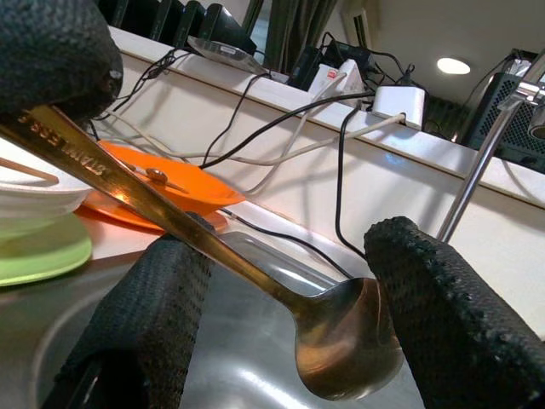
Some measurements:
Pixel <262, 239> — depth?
Depth: 52.8 cm.
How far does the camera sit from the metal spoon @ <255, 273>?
It's about 9.0 cm away.
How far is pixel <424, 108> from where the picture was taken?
Pixel <424, 108> sits about 46.2 cm away.
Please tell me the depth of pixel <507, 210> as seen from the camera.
Estimated at 45.1 cm.
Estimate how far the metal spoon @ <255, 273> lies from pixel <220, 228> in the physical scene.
That's roughly 36.8 cm.
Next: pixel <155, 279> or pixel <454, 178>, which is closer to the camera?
Pixel <155, 279>, it seems.
